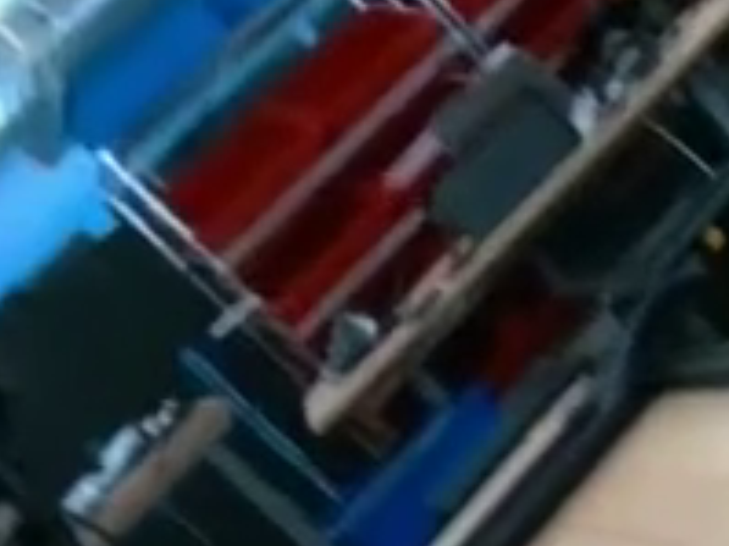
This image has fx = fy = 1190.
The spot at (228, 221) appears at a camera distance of 13.3 feet.
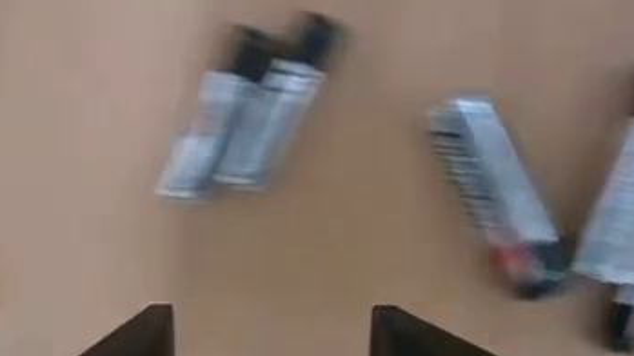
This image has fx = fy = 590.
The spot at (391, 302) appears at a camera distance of 0.5 feet.
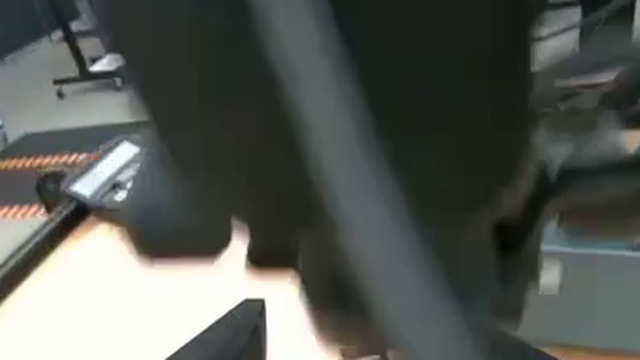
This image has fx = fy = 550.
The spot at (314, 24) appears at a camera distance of 0.2 feet.
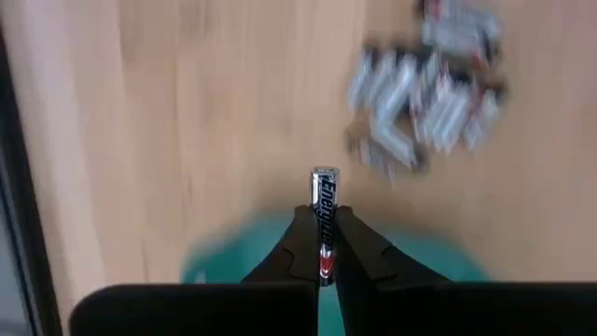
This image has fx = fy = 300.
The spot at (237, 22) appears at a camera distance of 0.7 feet.
